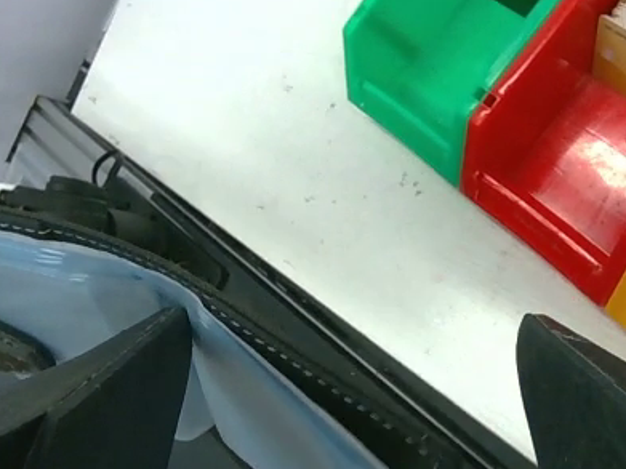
Is the claw currently positioned left of the red bin at (581, 172)?
Options: No | Yes
=> Yes
Assess: does a 50 cm forward motion of the gripper leave the fingertips short of the red bin at (581, 172)?
Options: Yes | No
=> No
